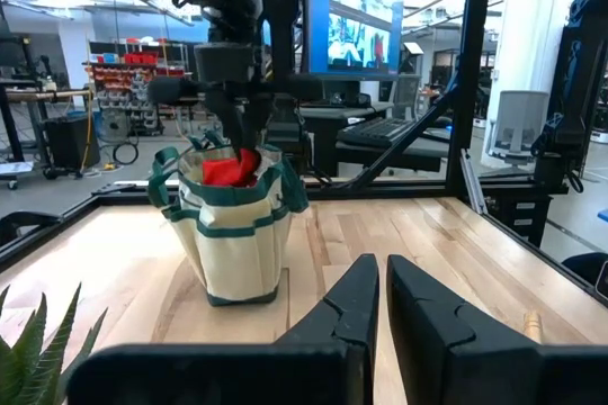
Prompt: Distance between end-effector fingertips and the bag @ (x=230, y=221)?
Response: about 22.1 centimeters

